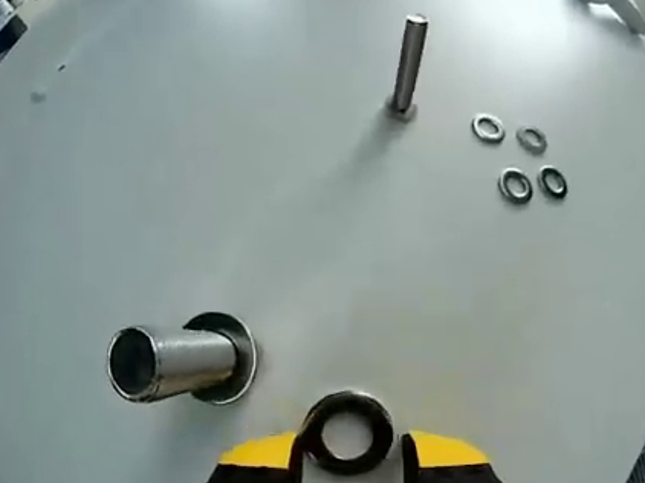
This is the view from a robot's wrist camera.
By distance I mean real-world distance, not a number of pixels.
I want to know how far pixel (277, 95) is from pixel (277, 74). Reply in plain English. The straight-line distance between pixel (277, 95) and pixel (277, 74) is 1.9 centimeters.
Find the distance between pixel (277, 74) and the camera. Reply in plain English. In this image, the depth of pixel (277, 74) is roughly 17.0 centimeters.
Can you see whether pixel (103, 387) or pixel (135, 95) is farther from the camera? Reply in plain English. Measured from the camera, the farther of pixel (103, 387) and pixel (135, 95) is pixel (135, 95).
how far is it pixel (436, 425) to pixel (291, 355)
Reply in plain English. The straight-line distance between pixel (436, 425) and pixel (291, 355) is 6.5 centimeters.
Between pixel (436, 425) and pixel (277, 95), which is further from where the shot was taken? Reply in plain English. Between pixel (436, 425) and pixel (277, 95), the one that lies farther from the camera is pixel (277, 95).
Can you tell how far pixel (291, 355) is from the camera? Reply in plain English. Looking through the camera, pixel (291, 355) is about 12.0 centimeters away.
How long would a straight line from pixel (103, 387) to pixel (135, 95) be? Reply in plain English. Measured point to point, pixel (103, 387) and pixel (135, 95) are 18.1 centimeters apart.
